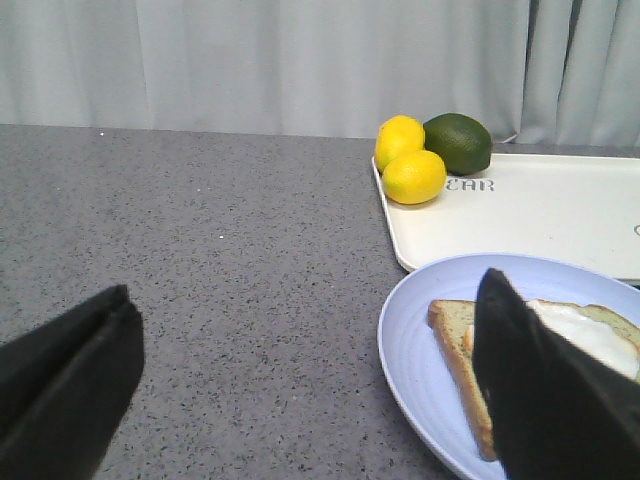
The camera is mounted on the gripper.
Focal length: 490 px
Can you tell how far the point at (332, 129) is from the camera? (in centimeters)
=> 70.5 centimeters
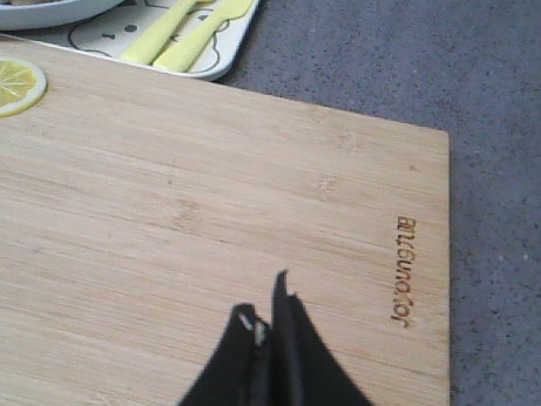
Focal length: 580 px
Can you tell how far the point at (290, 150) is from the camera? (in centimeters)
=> 35.2 centimeters
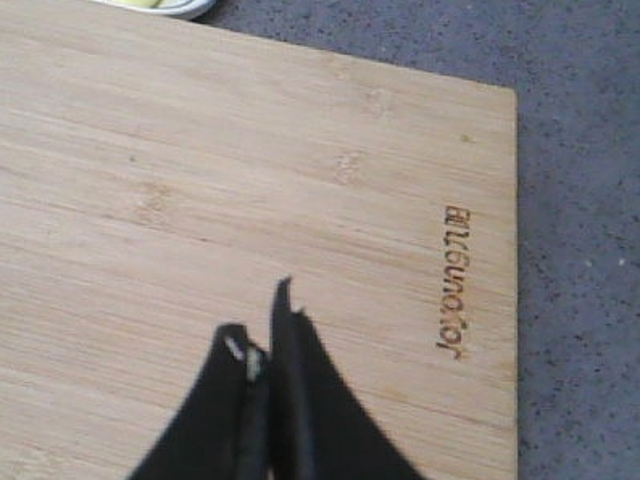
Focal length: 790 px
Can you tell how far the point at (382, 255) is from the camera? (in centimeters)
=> 30.7 centimeters
